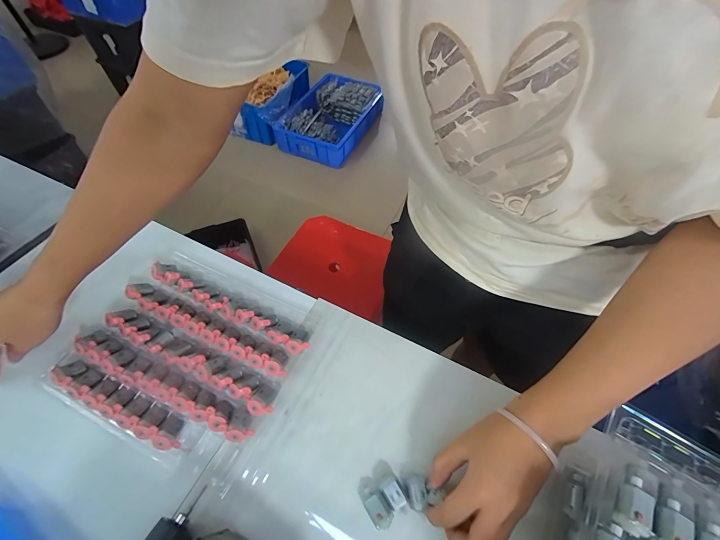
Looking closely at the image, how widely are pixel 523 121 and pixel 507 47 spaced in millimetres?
39

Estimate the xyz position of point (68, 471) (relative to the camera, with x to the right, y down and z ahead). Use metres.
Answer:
(-0.294, 0.203, 0.331)

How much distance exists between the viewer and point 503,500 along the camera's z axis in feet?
0.843

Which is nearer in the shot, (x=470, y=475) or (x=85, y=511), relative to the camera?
(x=470, y=475)

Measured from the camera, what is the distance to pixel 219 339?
37.7 cm

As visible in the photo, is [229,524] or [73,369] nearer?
[229,524]

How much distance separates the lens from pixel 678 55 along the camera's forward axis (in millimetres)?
128

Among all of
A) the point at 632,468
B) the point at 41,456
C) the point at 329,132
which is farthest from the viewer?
the point at 329,132

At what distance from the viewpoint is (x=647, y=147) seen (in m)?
0.163

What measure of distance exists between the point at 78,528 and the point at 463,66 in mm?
480

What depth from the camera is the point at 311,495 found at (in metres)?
0.320

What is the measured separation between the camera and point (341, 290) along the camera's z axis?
0.822 meters

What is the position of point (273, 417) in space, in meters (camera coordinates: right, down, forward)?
(-0.093, 0.160, 0.356)

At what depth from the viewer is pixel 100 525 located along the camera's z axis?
30.1 centimetres

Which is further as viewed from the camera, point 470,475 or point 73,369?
point 73,369

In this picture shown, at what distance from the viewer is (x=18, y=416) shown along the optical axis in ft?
1.174

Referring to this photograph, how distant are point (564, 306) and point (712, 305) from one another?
0.464 feet

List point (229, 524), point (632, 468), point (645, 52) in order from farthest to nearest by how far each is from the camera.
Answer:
1. point (229, 524)
2. point (632, 468)
3. point (645, 52)

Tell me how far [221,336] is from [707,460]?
439 millimetres

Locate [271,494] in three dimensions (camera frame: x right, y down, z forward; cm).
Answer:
(-8.5, 21.7, 31.9)

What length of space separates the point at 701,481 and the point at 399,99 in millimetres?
348

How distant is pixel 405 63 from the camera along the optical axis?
0.205 meters

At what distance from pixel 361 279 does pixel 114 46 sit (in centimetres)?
213.4
